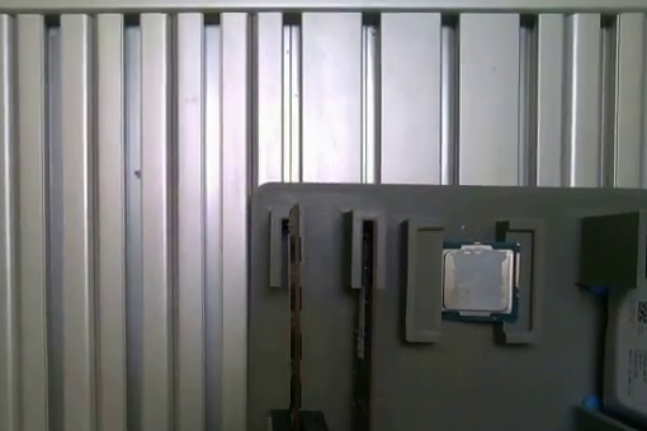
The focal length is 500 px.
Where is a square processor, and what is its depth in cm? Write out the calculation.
Pixel: (480, 271)
Endpoints: (480, 244), (480, 320)
Apparent size = 320 - 244 = 76 px
Real size ≈ 3.6 cm
Distance from the camera = focal length * real size / apparent size = 500 * 3.6 / 76 = 23.7 cm
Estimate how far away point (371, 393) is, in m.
0.234
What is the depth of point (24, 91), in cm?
24.8
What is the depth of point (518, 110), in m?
0.247
